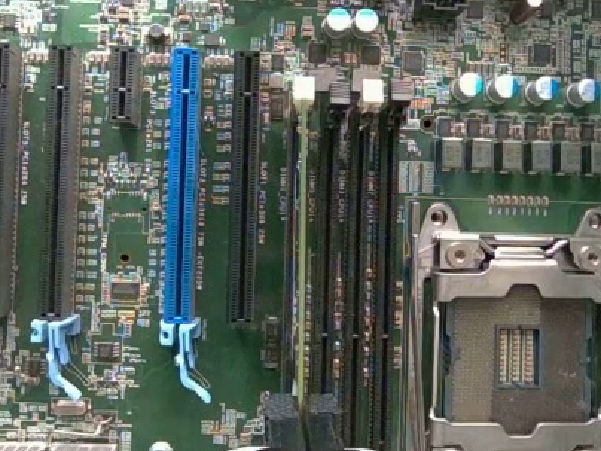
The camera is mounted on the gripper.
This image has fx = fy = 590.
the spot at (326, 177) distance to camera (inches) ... 7.9
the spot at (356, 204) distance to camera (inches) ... 7.9
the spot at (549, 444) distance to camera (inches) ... 8.1
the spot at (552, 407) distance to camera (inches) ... 8.2
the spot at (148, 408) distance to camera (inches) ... 7.8
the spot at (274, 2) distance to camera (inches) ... 7.9
